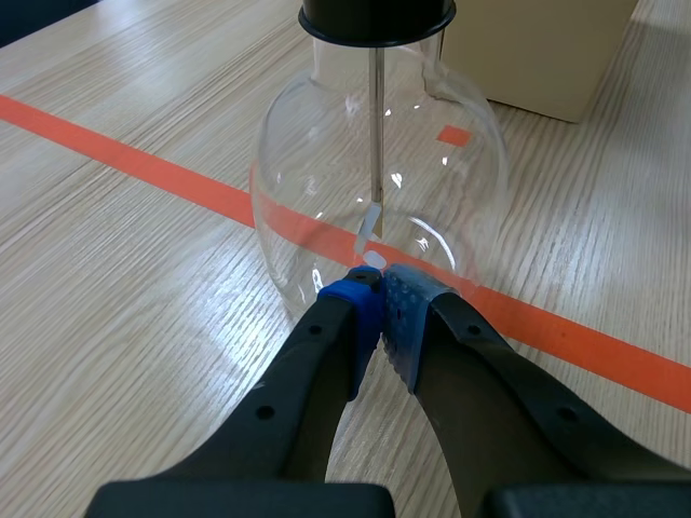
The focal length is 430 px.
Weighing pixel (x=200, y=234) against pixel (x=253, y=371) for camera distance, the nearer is pixel (x=253, y=371).
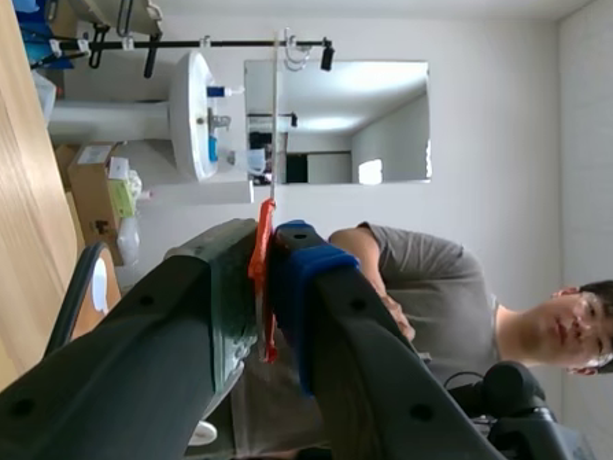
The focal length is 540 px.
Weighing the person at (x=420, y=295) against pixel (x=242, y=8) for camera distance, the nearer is the person at (x=420, y=295).
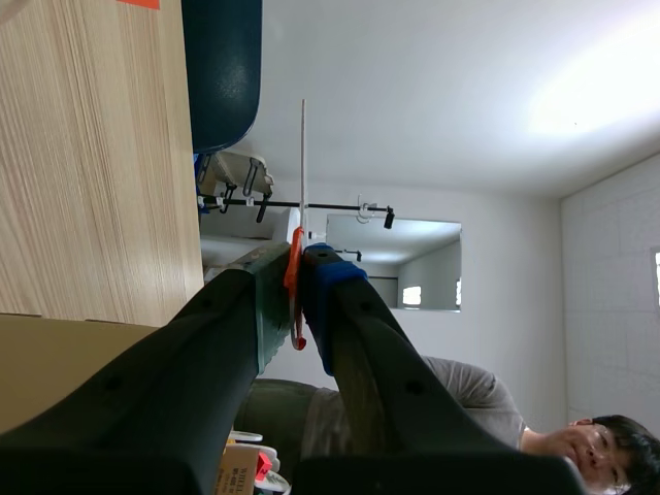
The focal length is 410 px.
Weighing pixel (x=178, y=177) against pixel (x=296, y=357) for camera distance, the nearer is pixel (x=178, y=177).
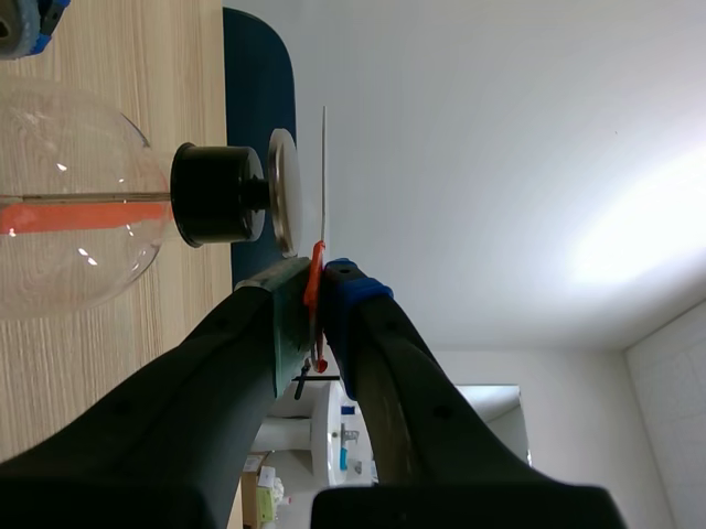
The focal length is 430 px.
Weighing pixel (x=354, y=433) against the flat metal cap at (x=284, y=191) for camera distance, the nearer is the flat metal cap at (x=284, y=191).
